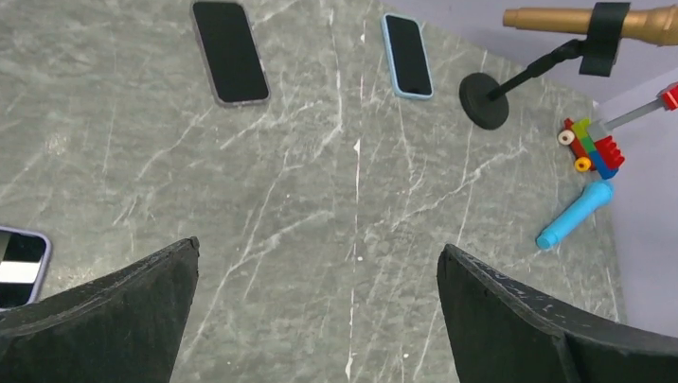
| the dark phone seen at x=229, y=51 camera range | 53.8 centimeters |
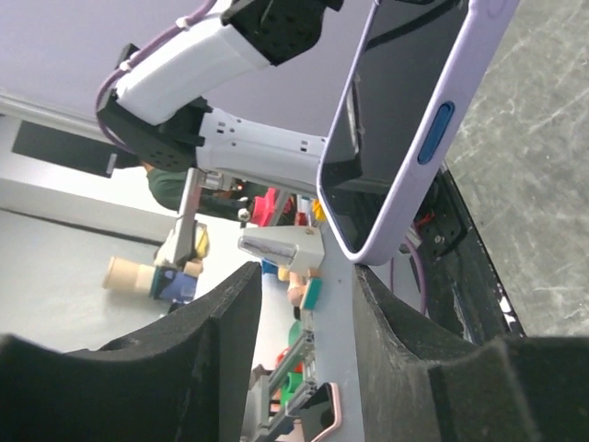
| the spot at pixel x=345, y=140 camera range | 17.0 centimeters |
